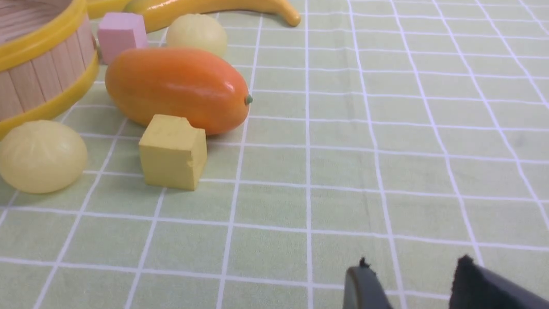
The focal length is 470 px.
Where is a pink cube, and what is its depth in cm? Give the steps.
Location: (121, 29)
Edge pixels: (98, 41), (145, 30)
Size in the image = √((145 − 98)² + (41 − 30)²) = 48 px
Actual size ≈ 4.2 cm
Distance = focal length × actual size / size in the image = 470 × 4.2 / 48 = 41.1 cm
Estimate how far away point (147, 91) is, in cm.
33.1
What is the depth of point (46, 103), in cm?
36.6
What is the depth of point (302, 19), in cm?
49.7
